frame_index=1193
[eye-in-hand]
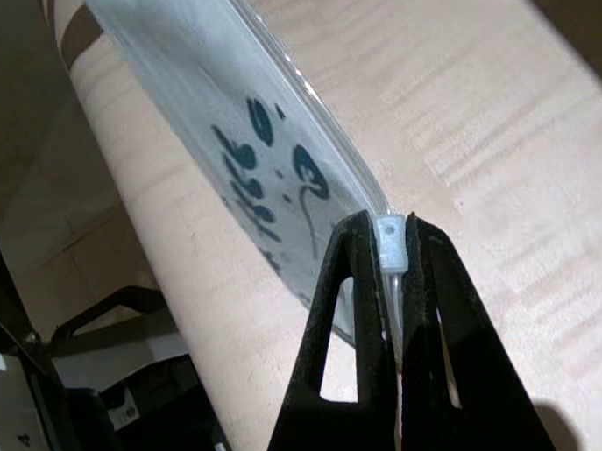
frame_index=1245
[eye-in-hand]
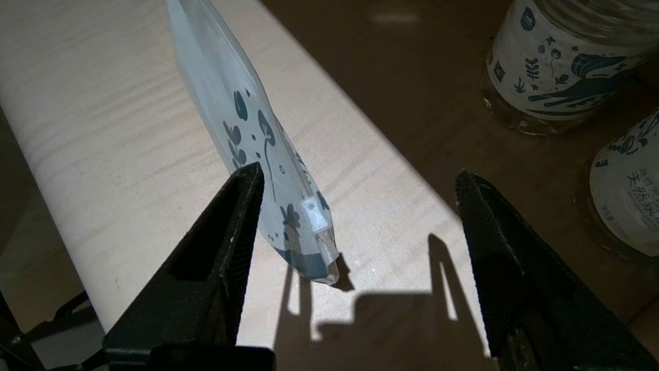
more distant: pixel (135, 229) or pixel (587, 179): pixel (135, 229)
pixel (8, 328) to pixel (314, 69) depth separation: 128 millimetres
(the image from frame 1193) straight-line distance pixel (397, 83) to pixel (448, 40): 30 millimetres
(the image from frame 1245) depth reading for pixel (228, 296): 79 millimetres
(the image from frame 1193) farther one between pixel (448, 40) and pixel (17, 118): pixel (17, 118)
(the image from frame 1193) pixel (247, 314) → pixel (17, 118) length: 1330 millimetres
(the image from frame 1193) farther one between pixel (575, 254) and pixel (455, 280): pixel (575, 254)
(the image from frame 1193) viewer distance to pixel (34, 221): 1250 millimetres
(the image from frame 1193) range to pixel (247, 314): 231 millimetres
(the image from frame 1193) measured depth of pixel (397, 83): 249 millimetres
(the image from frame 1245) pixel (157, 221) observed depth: 221 millimetres
